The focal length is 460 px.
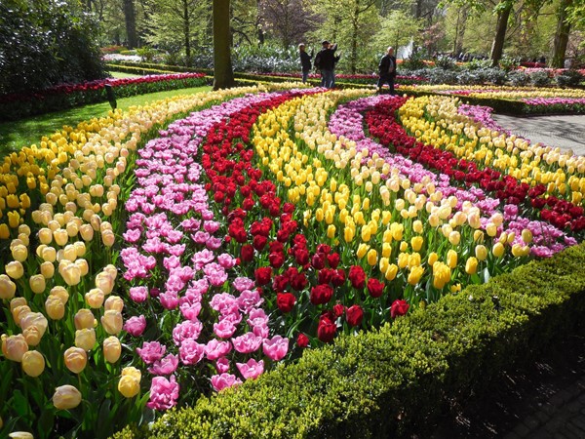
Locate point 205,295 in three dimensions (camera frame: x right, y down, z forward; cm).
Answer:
(-56, 49, 298)

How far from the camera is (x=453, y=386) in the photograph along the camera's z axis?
2.54 metres

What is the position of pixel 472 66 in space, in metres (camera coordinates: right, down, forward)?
(9.76, -8.28, 25.11)

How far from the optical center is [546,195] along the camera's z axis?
5.17 m

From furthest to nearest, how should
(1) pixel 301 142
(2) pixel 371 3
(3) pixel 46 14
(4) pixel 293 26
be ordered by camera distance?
(4) pixel 293 26
(2) pixel 371 3
(3) pixel 46 14
(1) pixel 301 142

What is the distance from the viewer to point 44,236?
296 centimetres

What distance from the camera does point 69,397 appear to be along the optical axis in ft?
5.57

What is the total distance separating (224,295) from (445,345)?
1.24 m

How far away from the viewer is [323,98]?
10.6 metres

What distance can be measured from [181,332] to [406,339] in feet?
3.93

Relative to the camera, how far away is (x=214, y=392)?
2.17 metres

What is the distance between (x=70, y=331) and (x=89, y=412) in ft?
1.99

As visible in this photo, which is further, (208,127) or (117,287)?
(208,127)

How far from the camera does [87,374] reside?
2098 millimetres

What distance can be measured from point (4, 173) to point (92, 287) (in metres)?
2.62

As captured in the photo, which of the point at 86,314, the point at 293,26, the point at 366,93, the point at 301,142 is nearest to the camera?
the point at 86,314

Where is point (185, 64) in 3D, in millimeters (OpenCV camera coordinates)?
(-6476, -9373, 28062)

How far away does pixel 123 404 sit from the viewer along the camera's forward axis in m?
2.04

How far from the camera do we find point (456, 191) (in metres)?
4.79

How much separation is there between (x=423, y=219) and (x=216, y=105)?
705 centimetres

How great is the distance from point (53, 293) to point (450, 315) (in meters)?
2.15

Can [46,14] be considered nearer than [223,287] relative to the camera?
No
